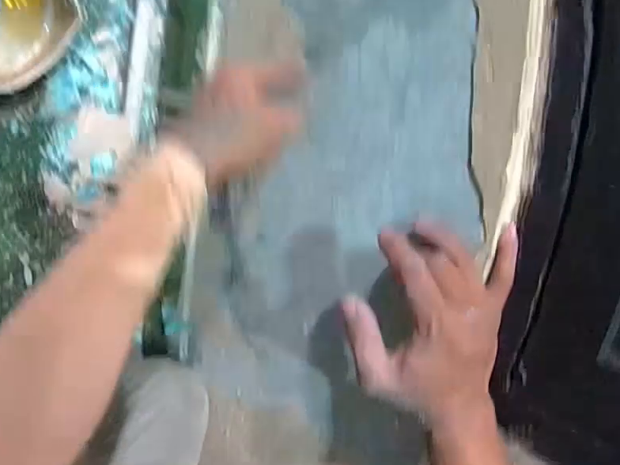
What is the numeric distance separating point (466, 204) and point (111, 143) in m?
0.44

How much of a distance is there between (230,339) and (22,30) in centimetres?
43.0

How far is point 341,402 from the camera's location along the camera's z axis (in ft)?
1.49

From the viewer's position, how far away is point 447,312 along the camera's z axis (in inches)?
12.04

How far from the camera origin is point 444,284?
0.32 m

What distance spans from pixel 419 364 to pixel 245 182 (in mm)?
175

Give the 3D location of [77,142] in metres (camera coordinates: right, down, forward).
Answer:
(-0.282, -0.111, 0.541)

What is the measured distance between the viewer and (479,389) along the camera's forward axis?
0.32 metres

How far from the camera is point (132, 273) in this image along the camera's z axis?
0.29 meters

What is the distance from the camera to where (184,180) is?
306mm

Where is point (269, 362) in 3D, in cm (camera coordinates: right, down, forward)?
(-4.3, 14.3, 52.3)

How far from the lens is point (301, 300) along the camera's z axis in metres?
0.48

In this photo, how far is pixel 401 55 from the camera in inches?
14.35

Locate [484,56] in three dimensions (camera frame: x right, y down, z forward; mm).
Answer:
(126, -122, 313)

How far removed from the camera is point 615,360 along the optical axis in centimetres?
29.9
